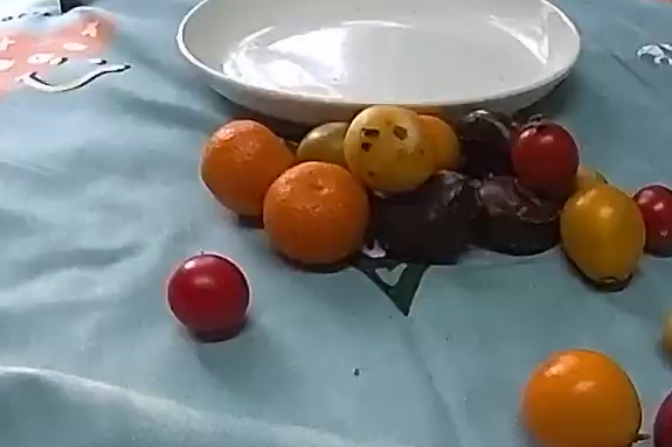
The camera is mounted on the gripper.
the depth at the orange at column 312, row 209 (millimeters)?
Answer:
291 millimeters.
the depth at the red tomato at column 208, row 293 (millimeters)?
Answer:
268 millimeters.
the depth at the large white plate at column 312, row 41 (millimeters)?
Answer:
482 millimeters.
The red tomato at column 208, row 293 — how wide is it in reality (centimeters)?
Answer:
3.1 centimeters.
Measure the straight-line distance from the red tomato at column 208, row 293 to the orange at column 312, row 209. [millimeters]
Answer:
56 millimeters.
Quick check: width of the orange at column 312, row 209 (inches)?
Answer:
1.7 inches.
